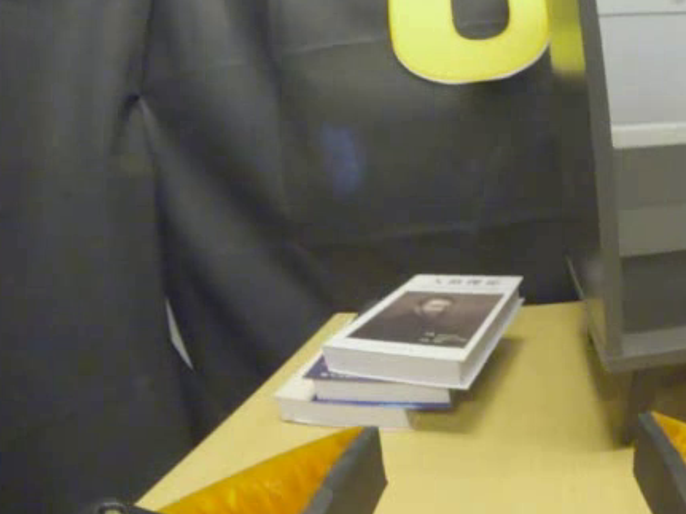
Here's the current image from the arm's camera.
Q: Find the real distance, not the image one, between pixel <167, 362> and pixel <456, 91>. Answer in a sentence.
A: The distance from pixel <167, 362> to pixel <456, 91> is 31.3 inches.
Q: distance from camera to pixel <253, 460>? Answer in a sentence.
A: Pixel <253, 460> lies at roughly 21.7 inches from the camera.
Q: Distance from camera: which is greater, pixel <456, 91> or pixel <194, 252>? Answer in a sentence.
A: Comparing pixel <194, 252> and pixel <456, 91>, the more distant object is pixel <194, 252>.
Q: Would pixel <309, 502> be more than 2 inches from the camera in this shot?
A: Yes
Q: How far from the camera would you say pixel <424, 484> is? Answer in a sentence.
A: From where the picture was taken, pixel <424, 484> is about 18.5 inches away.
